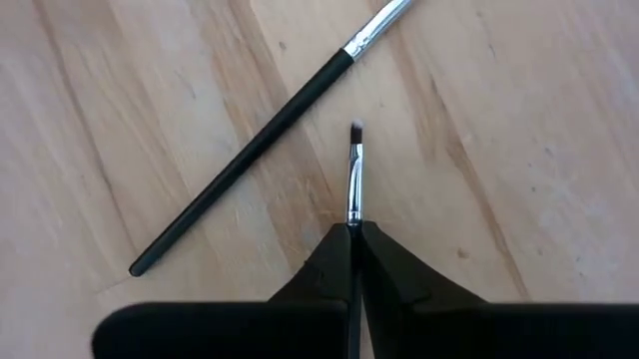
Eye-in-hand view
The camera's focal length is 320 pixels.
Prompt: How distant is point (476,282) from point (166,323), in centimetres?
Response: 9 centimetres

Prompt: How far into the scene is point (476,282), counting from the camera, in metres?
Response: 0.10 metres

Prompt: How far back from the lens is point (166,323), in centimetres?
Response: 3 centimetres

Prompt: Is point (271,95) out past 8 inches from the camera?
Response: No

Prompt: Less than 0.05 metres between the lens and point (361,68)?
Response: No

